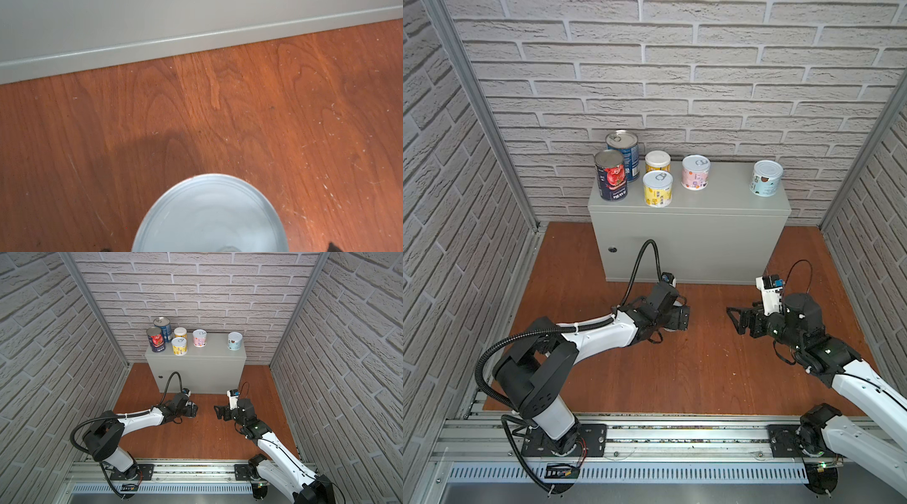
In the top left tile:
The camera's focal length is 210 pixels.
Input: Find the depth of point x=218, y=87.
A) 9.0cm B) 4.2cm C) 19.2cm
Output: C) 19.2cm
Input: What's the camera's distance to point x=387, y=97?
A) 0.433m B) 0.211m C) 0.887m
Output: B) 0.211m
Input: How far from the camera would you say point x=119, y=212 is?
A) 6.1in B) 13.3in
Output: A) 6.1in
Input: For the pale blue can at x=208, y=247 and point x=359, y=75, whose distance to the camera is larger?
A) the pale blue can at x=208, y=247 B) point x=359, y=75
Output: B) point x=359, y=75
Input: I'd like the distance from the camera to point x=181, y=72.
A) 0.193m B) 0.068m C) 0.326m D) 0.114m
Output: A) 0.193m
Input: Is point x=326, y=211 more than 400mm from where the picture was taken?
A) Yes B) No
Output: B) No
